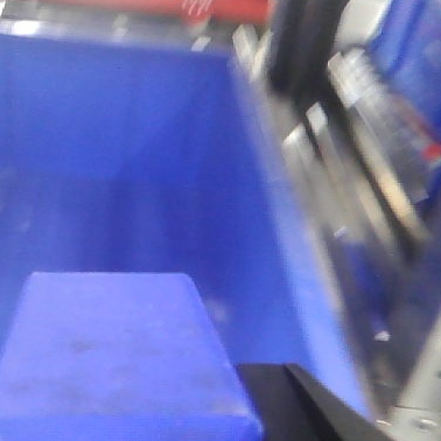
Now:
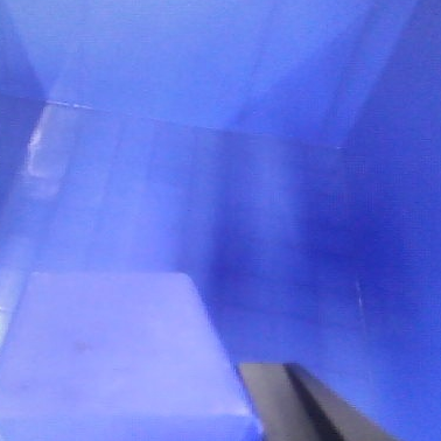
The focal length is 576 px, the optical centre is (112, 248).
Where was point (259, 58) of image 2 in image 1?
[130, 129]
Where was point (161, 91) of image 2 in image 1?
[66, 154]
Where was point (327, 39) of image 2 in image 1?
[171, 115]
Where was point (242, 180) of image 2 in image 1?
[125, 211]
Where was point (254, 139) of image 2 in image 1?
[135, 185]
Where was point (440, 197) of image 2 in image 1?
[229, 203]
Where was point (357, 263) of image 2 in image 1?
[201, 258]
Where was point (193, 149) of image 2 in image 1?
[91, 193]
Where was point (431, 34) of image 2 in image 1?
[226, 109]
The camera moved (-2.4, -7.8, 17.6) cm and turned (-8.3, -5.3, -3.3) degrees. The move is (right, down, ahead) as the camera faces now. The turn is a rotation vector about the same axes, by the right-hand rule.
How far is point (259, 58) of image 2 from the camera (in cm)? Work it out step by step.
Same point in image 1: (130, 129)
Lens distortion: small
Corrected for the turn = (130, 129) rotated by (8.3, 5.3, 3.3) degrees = (195, 40)
Parallax in x = 195 - 259 = -64 px
Pixels from centre = 195 - 112 = 83 px
Depth = (focal length * move right - pixels from centre * move ahead) / parallax = (576 * (-2.4) - 83 * 17.6) / (-64) = (-1382.4 - 1460.8) / (-64) = -2843.2 / (-64) = 44.4 cm
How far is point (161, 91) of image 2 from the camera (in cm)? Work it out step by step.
Same point in image 1: (66, 154)
Lens distortion: small
Corrected for the turn = (66, 154) rotated by (8.3, 5.3, 3.3) degrees = (127, 65)
Parallax in x = 127 - 161 = -34 px
Pixels from centre = 127 - 112 = 15 px
Depth = (focal length * move right - pixels from centre * move ahead) / parallax = (576 * (-2.4) - 15 * 17.6) / (-34) = (-1382.4 - 264) / (-34) = -1646.4 / (-34) = 48.4 cm
